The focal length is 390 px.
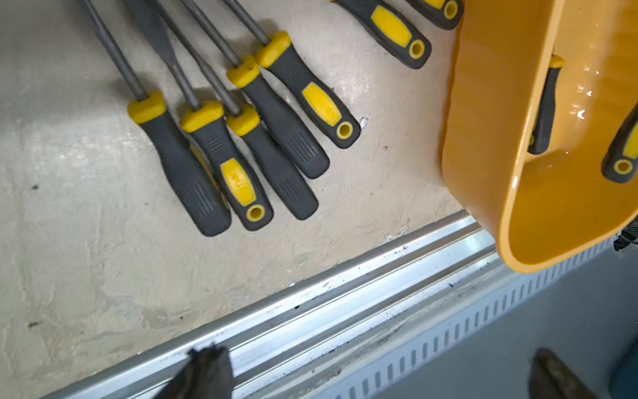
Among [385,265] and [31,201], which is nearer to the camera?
[31,201]

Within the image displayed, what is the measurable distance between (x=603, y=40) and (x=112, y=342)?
0.334 metres

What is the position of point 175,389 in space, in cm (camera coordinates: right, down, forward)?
(-2.6, 3.3, 8.4)

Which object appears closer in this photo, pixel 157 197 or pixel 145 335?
pixel 157 197

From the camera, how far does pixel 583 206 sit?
24.0 centimetres

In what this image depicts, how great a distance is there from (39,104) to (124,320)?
0.098m

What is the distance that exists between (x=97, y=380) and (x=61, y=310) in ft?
0.140

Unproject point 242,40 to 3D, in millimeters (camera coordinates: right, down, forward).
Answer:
(-30, -61, 160)

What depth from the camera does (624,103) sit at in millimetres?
236

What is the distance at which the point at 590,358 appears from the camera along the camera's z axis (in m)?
0.491

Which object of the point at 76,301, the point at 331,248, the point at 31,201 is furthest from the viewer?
the point at 331,248

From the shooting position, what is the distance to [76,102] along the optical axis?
15.1 cm

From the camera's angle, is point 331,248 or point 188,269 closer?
point 188,269

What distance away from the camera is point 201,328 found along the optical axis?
0.223m

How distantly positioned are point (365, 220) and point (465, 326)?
15.9cm

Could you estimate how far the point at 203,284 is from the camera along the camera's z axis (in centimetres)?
21.0

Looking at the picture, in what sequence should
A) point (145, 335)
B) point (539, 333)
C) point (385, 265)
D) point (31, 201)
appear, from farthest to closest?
point (539, 333) → point (385, 265) → point (145, 335) → point (31, 201)

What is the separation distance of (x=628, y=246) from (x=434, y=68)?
1.208 ft

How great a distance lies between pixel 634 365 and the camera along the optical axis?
0.534m

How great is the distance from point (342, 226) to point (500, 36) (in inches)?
4.97

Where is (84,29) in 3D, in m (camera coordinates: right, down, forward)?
(-0.078, -0.055, 0.141)

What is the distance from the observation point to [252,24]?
0.501 feet

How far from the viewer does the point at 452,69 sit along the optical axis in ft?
0.665
